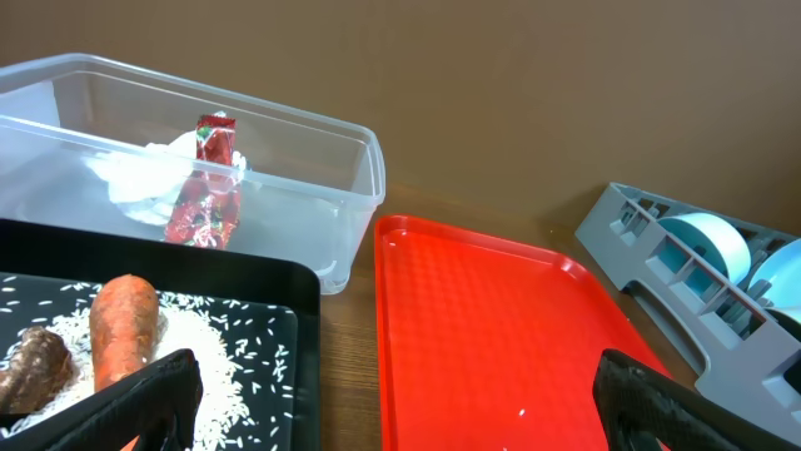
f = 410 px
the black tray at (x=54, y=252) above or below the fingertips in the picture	Above.
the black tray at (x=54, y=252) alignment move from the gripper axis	Left by 0.24 metres, down by 0.07 metres.
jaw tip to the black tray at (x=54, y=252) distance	0.31 metres.
